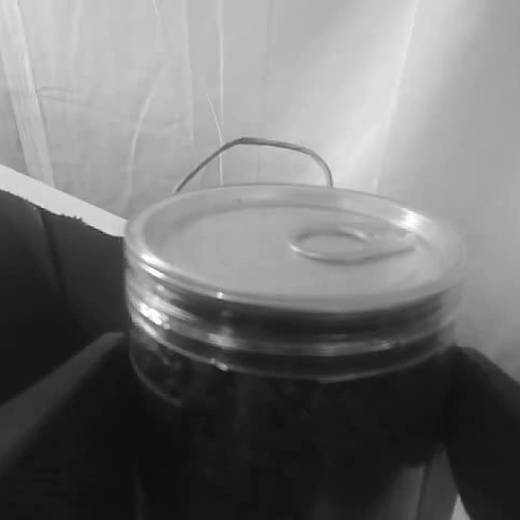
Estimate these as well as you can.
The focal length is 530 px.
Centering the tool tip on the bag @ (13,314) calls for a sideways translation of 12.8 cm to the left.
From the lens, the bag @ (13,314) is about 25.1 cm away.
